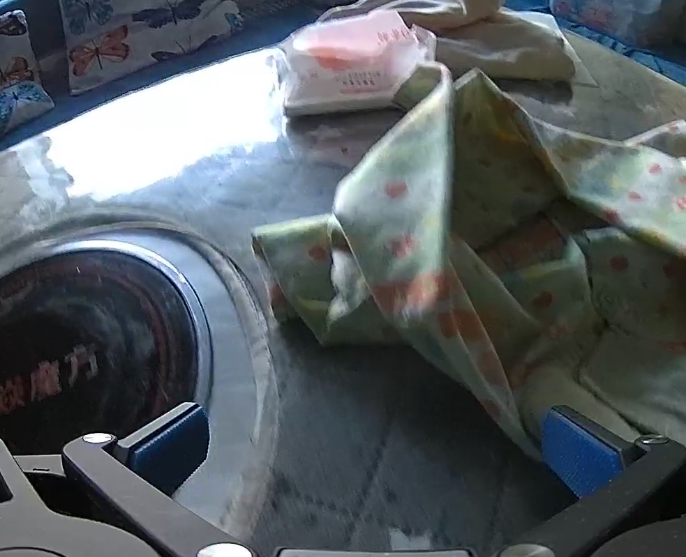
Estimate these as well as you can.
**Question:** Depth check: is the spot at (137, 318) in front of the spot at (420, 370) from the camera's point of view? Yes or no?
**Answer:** no

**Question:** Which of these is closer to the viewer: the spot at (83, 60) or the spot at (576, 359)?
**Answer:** the spot at (576, 359)

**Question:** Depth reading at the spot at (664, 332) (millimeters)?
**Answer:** 213 mm

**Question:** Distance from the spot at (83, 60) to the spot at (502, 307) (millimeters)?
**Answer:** 1696 mm

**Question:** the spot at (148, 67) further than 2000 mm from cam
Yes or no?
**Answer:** no

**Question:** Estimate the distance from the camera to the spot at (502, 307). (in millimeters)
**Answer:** 199 mm

